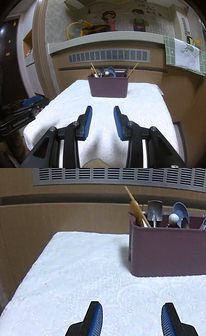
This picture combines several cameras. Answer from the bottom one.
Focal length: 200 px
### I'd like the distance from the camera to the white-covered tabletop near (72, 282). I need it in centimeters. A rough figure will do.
37 cm

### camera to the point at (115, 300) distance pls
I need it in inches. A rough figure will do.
13 in

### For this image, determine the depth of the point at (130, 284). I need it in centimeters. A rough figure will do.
36 cm

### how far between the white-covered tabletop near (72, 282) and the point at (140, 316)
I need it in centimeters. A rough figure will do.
14 cm

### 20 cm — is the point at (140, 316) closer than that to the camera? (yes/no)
no

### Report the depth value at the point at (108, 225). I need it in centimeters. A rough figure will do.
55 cm

